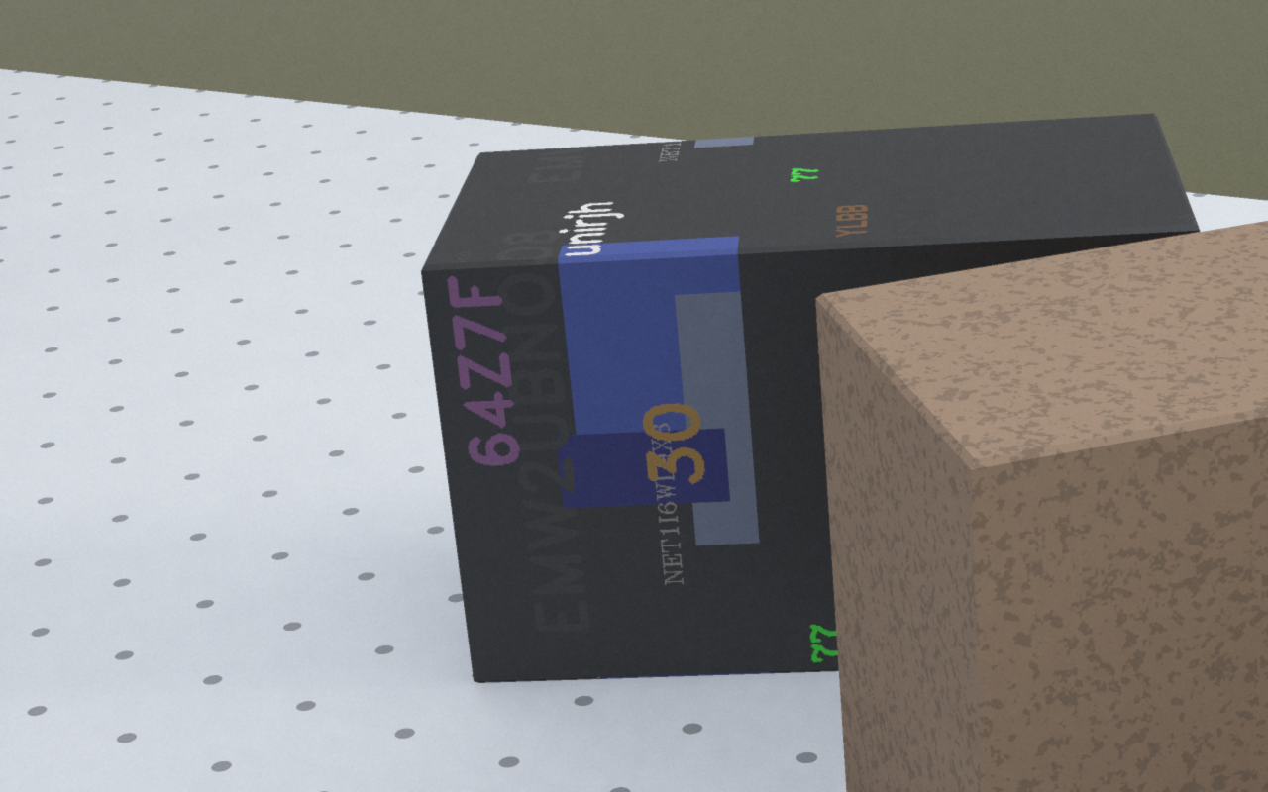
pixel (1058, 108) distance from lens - 123 inches
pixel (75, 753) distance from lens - 16 inches
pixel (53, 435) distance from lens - 22 inches
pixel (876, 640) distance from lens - 13 inches
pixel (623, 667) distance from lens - 17 inches
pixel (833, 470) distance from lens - 13 inches
